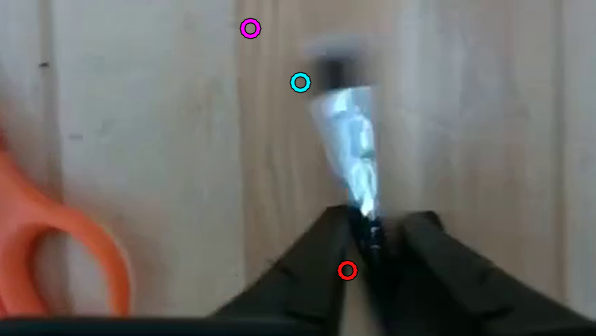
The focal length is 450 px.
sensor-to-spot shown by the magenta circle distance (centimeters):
9
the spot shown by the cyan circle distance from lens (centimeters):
9
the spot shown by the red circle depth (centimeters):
9
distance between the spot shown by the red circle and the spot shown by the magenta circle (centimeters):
5
